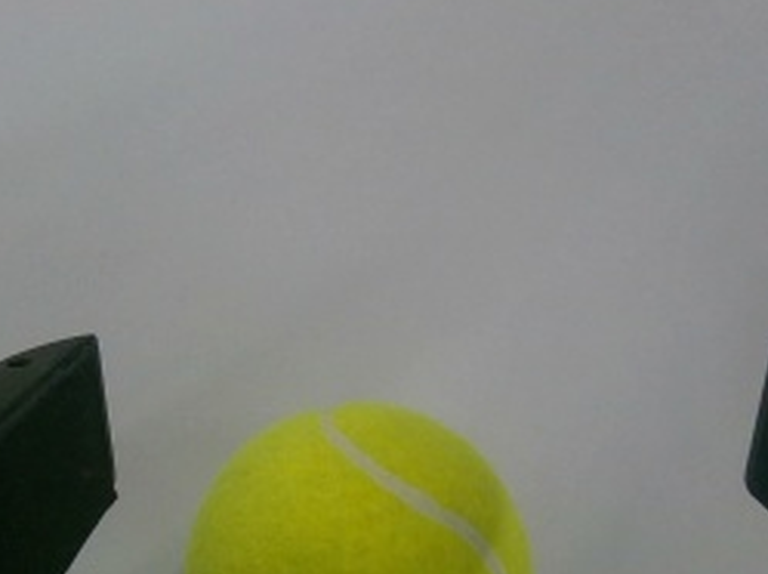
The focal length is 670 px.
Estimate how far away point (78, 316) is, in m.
0.177
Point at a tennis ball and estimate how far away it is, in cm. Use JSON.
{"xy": [359, 566], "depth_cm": 10.4}
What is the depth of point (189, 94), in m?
0.213
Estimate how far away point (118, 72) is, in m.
0.211
